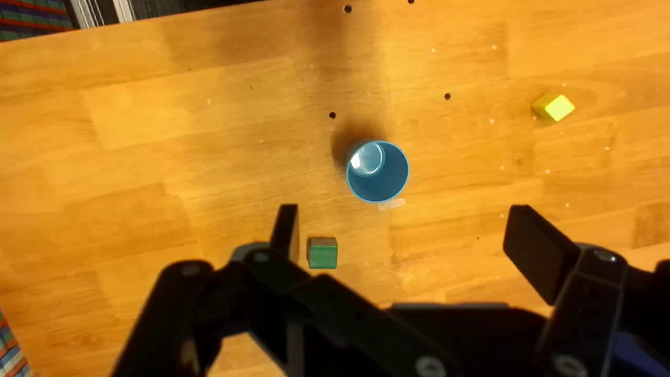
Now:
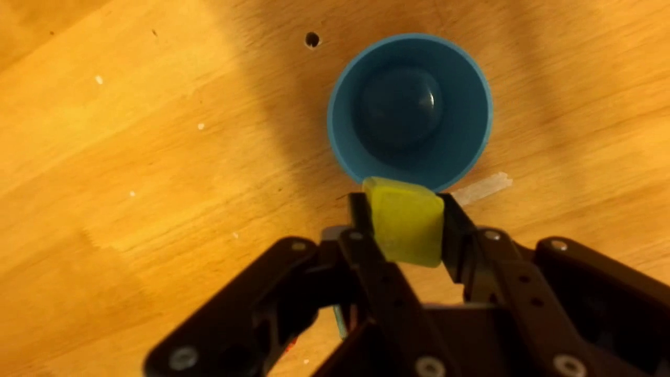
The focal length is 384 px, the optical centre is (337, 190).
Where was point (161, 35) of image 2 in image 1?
[250, 89]
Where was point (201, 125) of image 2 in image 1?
[261, 140]
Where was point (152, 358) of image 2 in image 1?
on the gripper
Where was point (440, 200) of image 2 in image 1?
moved
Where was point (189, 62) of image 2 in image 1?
[262, 108]
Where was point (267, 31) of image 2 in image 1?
[313, 105]
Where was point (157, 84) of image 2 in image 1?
[238, 114]
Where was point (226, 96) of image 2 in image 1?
[279, 132]
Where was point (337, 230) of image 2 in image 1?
on the gripper
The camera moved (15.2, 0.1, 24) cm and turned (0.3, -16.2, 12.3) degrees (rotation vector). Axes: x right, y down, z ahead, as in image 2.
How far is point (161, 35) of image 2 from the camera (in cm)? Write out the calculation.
Same point in image 1: (250, 89)
Lens distortion: small
Corrected for the turn = (250, 89) rotated by (-0.3, 16.2, -12.3) degrees = (341, 103)
Shift in x = 341 - 161 = 180 px
Pixels from centre = 341 - 337 = 4 px
Depth = (focal length * move right - pixels from centre * move ahead) / shift = (384 * 15.2 - 4 * 24) / 180 = (5836.8 - 96) / 180 = 5740.8 / 180 = 31.9 cm
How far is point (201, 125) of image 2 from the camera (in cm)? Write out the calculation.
Same point in image 1: (261, 140)
Lens distortion: small
Corrected for the turn = (261, 140) rotated by (-0.3, 16.2, -12.3) degrees = (361, 148)
Shift in x = 361 - 201 = 160 px
Pixels from centre = 361 - 337 = 24 px
Depth = (focal length * move right - pixels from centre * move ahead) / shift = (384 * 15.2 - 24 * 24) / 160 = (5836.8 - 576) / 160 = 5260.8 / 160 = 32.9 cm
